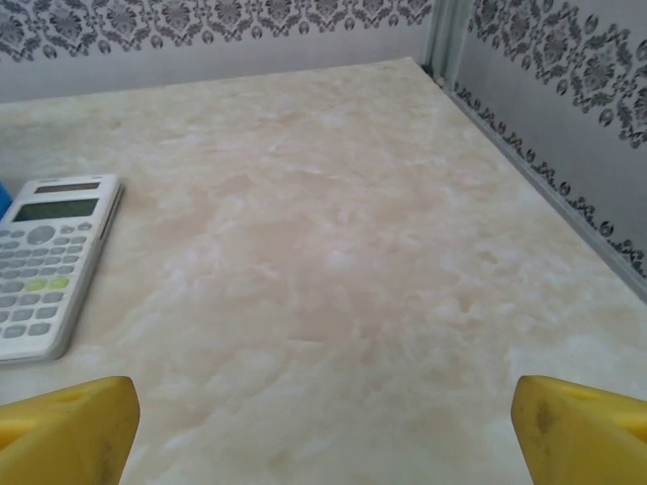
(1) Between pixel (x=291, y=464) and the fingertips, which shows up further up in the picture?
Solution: the fingertips
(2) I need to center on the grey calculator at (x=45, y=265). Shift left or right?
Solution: left
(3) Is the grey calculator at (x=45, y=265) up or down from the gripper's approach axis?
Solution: down
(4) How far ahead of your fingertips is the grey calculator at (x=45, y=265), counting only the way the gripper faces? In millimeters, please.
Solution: approx. 166 mm
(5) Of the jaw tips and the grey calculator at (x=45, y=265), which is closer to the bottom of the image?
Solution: the jaw tips
